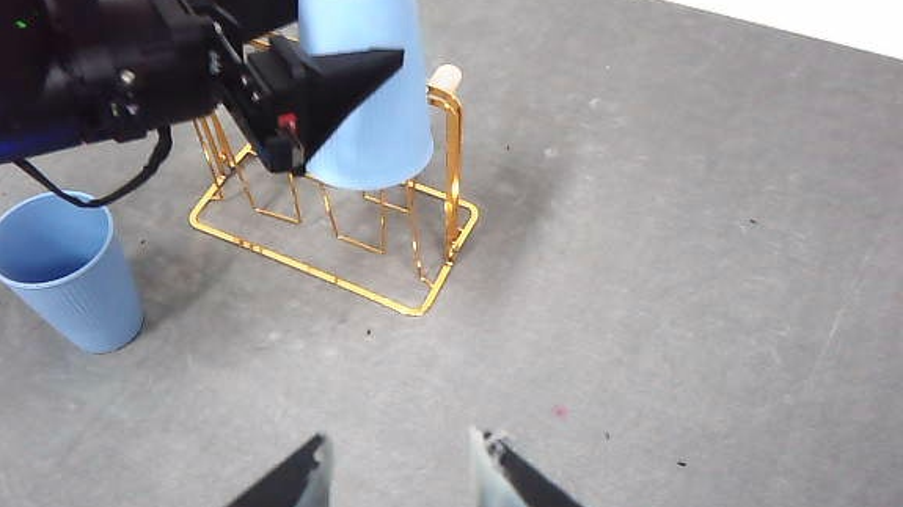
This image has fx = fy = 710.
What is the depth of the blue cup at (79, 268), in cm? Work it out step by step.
Actual span ~ 11.8 cm
Edges: (11, 209), (141, 322)
Span in the image = sqrt((141 - 11)**2 + (322 - 209)**2) = 172 px
Depth = focal length * actual span / span in the image = 710 * 11.8 / 172 = 48.7 cm
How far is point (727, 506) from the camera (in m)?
0.477
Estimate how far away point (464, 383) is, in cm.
52.8
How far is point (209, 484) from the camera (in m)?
0.488
